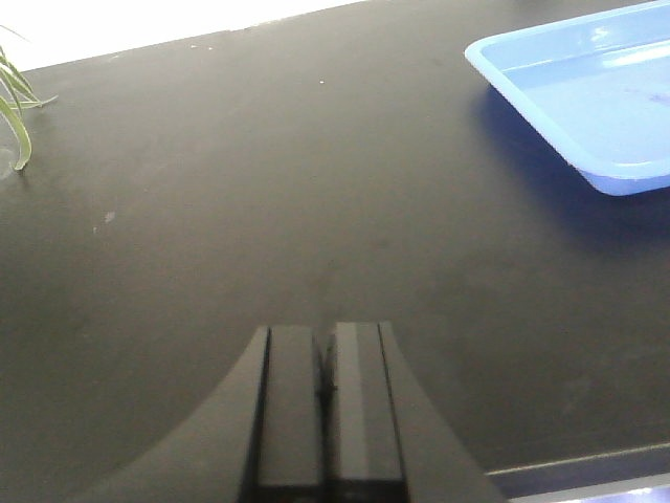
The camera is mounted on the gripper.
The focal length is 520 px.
> Looking at this photo, is pixel x=361, y=340 farther from the camera than pixel x=130, y=124? (Y/N)
N.
> Find the depth of pixel x=383, y=314. In cm, please. Roughly is fine.
28cm.
> Pixel x=89, y=327 and pixel x=117, y=324: distance? In cm, please. Roughly is fine.
2cm.
> I need the actual distance from pixel x=383, y=314 to pixel x=130, y=124, not the on-screen one. In cm, please. Roughly is fine.
41cm.
> Pixel x=89, y=327 is how far from the camera? In cm, please. Roughly is fine.
32cm.
> distance from camera to pixel x=103, y=379? In cm, please. Roughly is fine.
29cm.
> How far does the camera sit from pixel x=117, y=324? In cm, please. Roughly is fine.
32cm.
> Tell me how far into the scene pixel x=170, y=348 sits, measured from the camera. In cm, please. Roughly is fine.
30cm.
